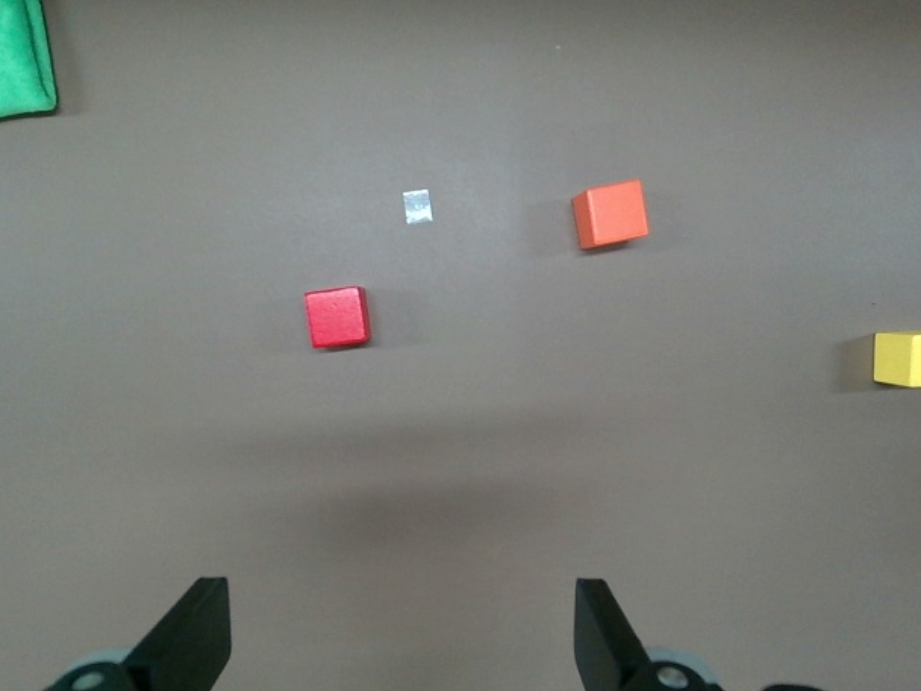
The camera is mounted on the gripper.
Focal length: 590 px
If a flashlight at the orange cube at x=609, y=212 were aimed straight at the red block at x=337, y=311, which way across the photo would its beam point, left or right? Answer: Left
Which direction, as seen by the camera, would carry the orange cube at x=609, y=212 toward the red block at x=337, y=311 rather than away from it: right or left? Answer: Left
